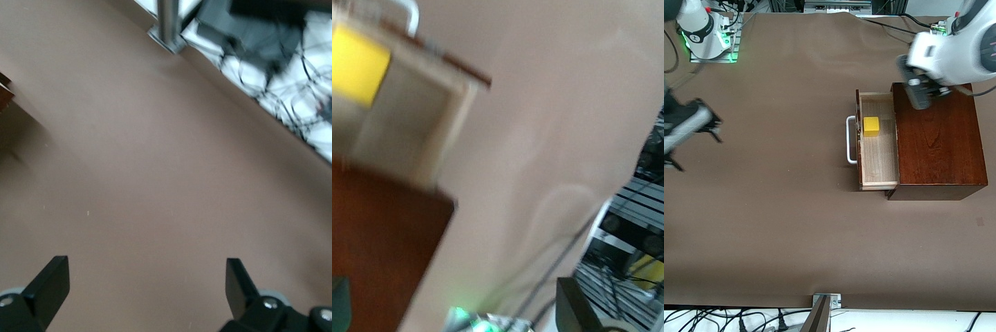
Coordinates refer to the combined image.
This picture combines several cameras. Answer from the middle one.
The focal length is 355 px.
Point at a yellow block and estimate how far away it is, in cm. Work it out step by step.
Pixel: (353, 66)
Opposite edges: (339, 92), (366, 37)
Size in pixels = √((366 - 339)² + (92 - 37)²) = 61 px
Real size ≈ 5.3 cm
Depth = focal length × real size / size in pixels = 355 × 5.3 / 61 = 30.8 cm
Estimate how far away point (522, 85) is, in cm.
58.4
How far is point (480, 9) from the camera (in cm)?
51.5
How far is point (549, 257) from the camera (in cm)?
72.7
